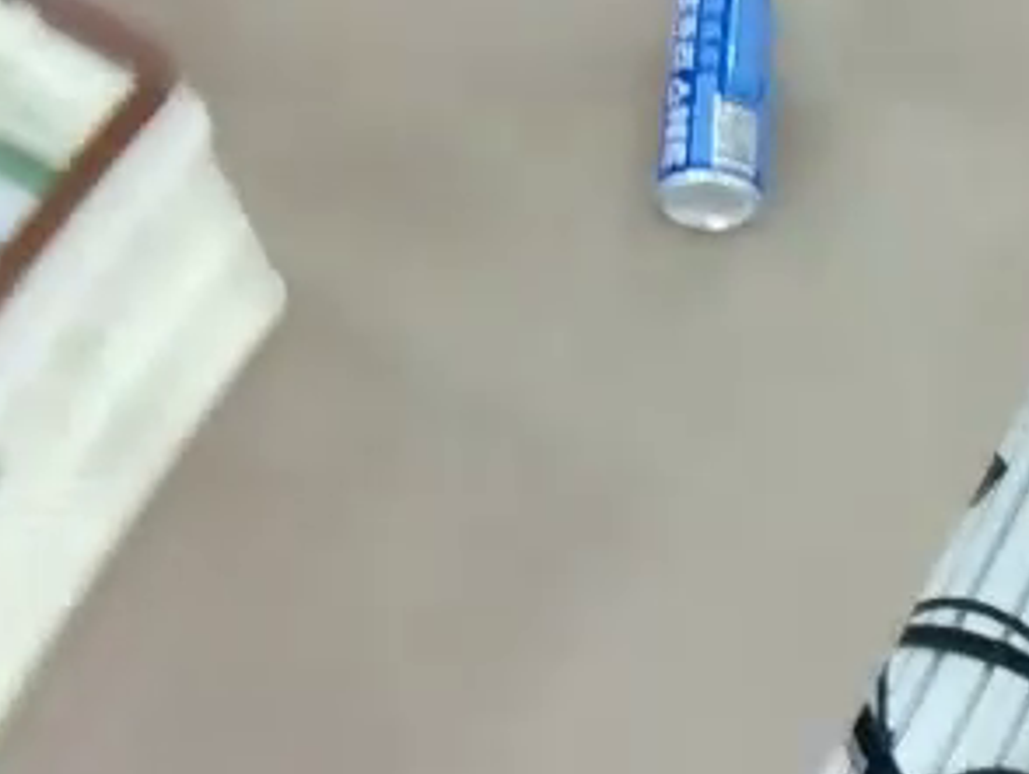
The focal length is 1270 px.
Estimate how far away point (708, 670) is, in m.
0.57
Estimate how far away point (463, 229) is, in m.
0.62
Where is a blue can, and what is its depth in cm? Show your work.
Position in the image: (712, 173)
Edges: (665, 96), (766, 99)
Span in the image = √((766 − 665)² + (99 − 96)²) = 101 px
Physical span ≈ 5.0 cm
Distance = focal length × physical span ÷ span in the image = 1270 × 5.0 ÷ 101 = 62.9 cm
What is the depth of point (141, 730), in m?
0.54
